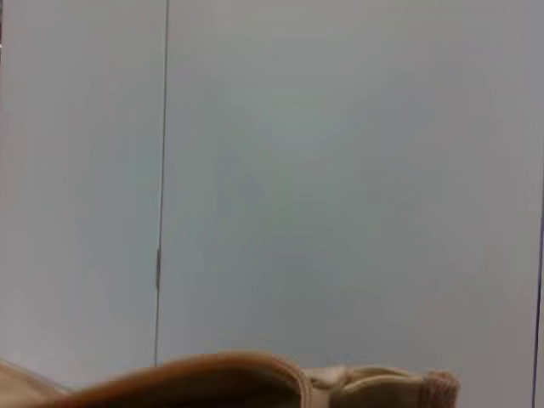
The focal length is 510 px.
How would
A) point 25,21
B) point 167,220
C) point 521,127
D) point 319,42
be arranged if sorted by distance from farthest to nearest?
point 25,21 > point 167,220 > point 319,42 > point 521,127

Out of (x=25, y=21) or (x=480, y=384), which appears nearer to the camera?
(x=480, y=384)

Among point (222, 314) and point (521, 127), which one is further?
point (222, 314)

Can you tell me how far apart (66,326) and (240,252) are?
327 mm

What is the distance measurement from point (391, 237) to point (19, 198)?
604mm

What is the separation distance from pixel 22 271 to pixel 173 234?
0.327 metres

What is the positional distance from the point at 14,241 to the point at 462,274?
2.214 feet

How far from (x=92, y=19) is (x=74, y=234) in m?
0.293

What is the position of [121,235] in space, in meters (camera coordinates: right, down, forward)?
(-0.201, 0.039, 0.663)

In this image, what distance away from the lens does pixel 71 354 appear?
0.716 metres

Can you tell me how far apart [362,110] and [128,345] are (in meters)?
0.412

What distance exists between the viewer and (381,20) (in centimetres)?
47.5

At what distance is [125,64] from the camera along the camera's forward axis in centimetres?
66.3

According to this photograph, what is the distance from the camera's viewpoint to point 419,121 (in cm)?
45.6

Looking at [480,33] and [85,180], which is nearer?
[480,33]

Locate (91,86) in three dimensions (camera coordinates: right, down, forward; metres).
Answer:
(-0.252, -0.161, 0.702)

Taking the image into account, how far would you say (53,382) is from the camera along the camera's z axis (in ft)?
2.424

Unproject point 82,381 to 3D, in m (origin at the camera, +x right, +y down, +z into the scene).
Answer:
(-0.262, 0.237, 0.700)

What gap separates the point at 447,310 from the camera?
1.463 ft

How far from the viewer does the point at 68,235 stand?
0.726 m

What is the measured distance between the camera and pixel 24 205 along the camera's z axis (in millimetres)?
795

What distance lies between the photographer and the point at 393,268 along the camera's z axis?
18.49 inches

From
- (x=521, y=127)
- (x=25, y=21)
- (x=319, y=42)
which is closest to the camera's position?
(x=521, y=127)
